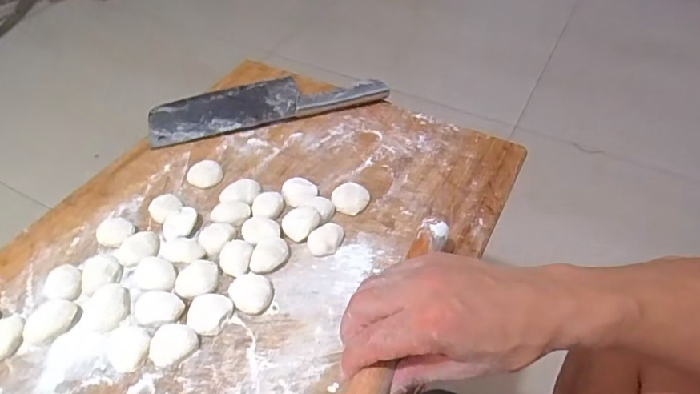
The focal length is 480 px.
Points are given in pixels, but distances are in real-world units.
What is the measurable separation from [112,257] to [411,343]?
29.7 centimetres

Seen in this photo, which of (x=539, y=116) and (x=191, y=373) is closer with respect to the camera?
(x=191, y=373)

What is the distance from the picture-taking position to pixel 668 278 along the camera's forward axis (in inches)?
12.83

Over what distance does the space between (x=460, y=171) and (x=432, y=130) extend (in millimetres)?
72

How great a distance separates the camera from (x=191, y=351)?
37.5cm

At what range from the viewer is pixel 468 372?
31.0cm

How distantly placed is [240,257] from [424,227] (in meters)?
0.17

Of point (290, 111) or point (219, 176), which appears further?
point (290, 111)

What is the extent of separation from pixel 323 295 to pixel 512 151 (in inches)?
10.83

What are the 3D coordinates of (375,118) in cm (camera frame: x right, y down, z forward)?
(3.0, -9.4, 58.1)

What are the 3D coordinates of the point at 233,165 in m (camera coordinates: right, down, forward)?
(-0.128, -0.035, 0.530)

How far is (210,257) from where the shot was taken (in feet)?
1.43

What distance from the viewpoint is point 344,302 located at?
40.8cm

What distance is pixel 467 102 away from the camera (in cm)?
160.3

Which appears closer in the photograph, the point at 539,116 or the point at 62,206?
the point at 62,206

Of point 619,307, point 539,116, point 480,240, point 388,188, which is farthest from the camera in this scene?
point 539,116

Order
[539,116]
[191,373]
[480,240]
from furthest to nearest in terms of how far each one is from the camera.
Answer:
[539,116] → [480,240] → [191,373]

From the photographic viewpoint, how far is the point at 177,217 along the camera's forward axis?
45.6 centimetres

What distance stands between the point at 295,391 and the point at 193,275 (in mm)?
135

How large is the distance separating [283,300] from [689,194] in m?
1.18

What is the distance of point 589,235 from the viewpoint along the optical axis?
114.8 centimetres

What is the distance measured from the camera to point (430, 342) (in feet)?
0.95

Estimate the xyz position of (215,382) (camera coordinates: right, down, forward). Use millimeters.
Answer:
(-101, 139, 361)
